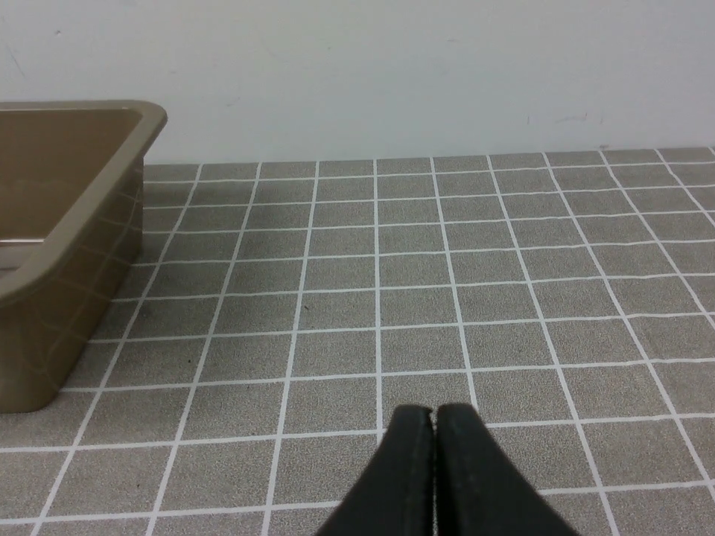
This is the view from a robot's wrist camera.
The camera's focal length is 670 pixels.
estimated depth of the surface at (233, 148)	23 inches
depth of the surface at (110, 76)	22 inches
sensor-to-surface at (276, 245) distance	19 inches
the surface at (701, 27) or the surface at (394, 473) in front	The surface at (394, 473)
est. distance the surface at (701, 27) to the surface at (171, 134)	17 inches
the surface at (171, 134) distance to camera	23 inches
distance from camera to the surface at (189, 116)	23 inches
